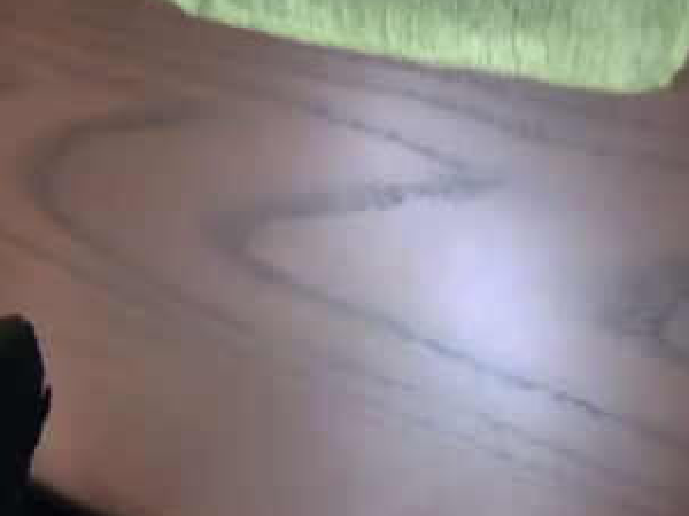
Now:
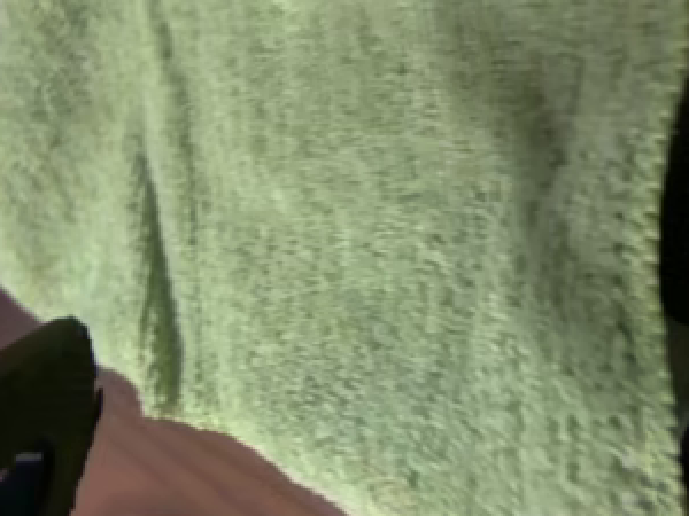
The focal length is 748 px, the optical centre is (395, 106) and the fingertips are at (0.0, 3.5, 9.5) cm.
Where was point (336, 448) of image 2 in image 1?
[433, 5]
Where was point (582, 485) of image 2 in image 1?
out of view
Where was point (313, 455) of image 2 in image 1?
[405, 14]
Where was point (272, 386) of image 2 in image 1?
out of view
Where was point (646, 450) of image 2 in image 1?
out of view
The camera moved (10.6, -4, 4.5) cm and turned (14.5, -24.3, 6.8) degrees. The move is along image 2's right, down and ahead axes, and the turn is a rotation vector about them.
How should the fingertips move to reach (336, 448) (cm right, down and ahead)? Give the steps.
Match in image 1: (433, 5)
Lens distortion: small
Without the rotation = (433, 5) rotated by (-14.5, 24.3, -6.8) degrees = (777, 172)
Shift in x = 777 - 336 = 441 px
Pixels from centre = 777 - 395 = 382 px
Depth = (focal length * move right - pixels from centre * move ahead) / shift = (748 * 10.6 - 382 * 4.5) / 441 = (7928.8 - 1719) / 441 = 6209.8 / 441 = 14.1 cm
Right of the camera = (x - centre x) * depth / focal length = (336 - 395) * 14.1 / 748 = -1.1 cm
Down from the camera = (y - centre y) * depth / focal length = (448 - 106) * 14.1 / 748 = 6.4 cm
From the fingertips = (right, down, depth) - fingertips = (-1.1, 6.4, 14.1) - (0.0, 3.5, 9.5) = (-1.1, 2.9, 4.6) cm
Between the fingers? no
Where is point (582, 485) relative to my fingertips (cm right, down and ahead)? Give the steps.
Match in image 1: out of view, so can't triangulate
Estimated depth ~ 9.6 cm
Right of the camera = (x - centre x) * depth / focal length = (582 - 395) * 9.6 / 748 = 2.4 cm
Down from the camera = (y - centre y) * depth / focal length = (485 - 106) * 9.6 / 748 = 4.9 cm
From the fingertips = (right, down, depth) - fingertips = (2.4, 4.9, 9.6) - (0.0, 3.5, 9.5) = (2.4, 1.4, 0.1) cm
Between the fingers? maybe
